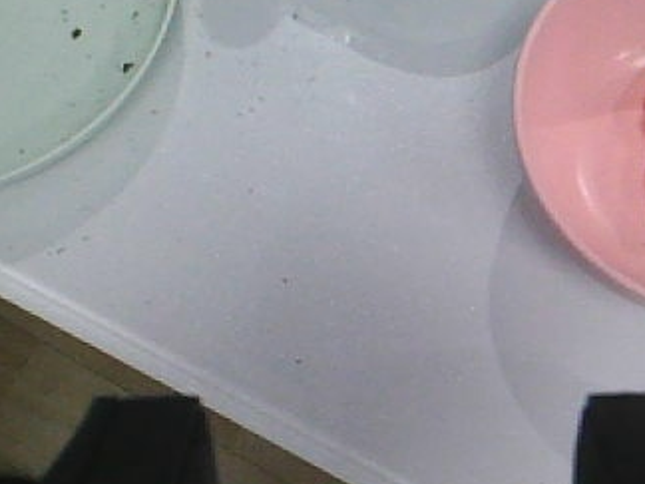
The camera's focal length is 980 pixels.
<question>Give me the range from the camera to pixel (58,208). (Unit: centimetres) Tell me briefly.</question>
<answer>Close to 36.1 cm.</answer>
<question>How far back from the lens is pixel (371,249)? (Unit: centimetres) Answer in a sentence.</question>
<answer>The camera is 35.3 cm from pixel (371,249).</answer>
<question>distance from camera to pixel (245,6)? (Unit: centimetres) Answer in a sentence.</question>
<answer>The depth is 38.4 cm.</answer>
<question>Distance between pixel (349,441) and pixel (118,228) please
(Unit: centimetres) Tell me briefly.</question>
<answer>11.2 cm or so.</answer>
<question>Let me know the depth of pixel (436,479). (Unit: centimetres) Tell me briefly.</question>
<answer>Around 32.9 cm.</answer>
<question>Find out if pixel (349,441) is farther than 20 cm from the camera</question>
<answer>Yep</answer>
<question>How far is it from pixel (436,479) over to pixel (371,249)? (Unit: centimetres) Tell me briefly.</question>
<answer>Roughly 8.2 cm in a straight line.</answer>
